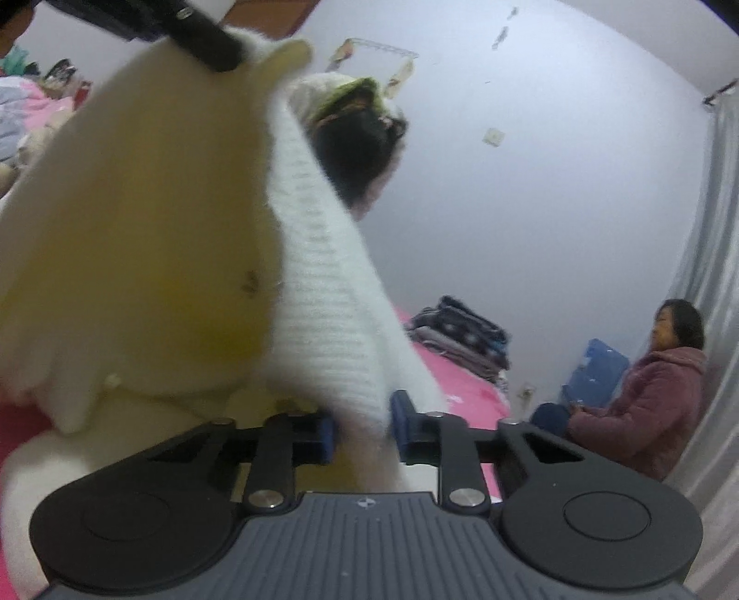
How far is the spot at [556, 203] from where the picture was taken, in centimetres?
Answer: 146.8 centimetres.
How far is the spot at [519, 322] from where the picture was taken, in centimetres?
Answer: 159.1 centimetres.
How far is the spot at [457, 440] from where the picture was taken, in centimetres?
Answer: 8.4 centimetres.
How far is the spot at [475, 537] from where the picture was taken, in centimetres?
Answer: 4.5 centimetres.
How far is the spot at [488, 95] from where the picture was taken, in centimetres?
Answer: 148.9 centimetres.
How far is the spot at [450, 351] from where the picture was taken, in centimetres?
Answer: 77.5 centimetres.
